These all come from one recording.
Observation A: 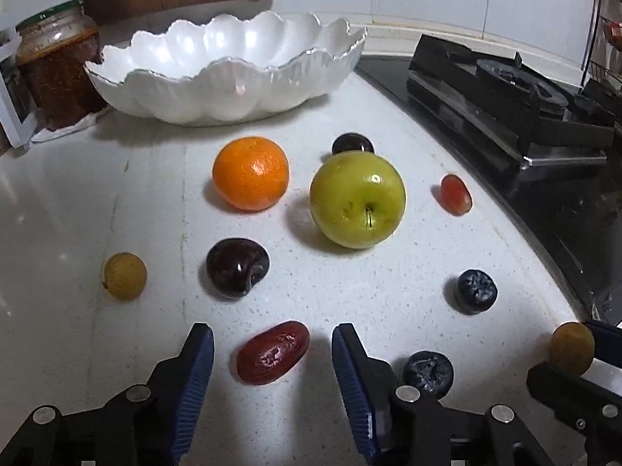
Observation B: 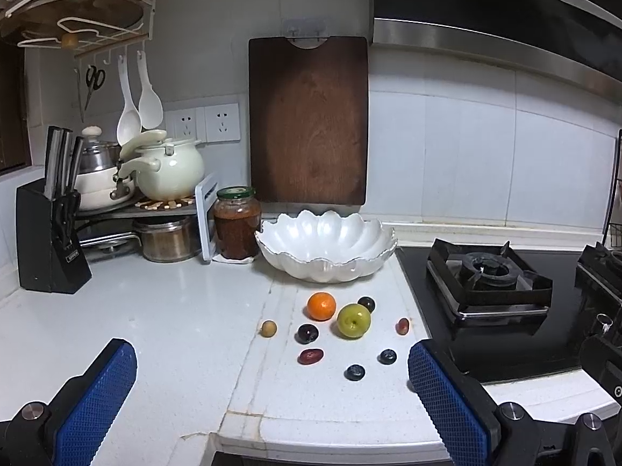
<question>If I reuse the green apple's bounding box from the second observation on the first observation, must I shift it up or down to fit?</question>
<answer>Up</answer>
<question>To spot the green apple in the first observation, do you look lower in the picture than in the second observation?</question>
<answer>No</answer>
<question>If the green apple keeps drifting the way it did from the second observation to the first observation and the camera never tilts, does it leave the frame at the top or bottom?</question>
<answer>Top</answer>
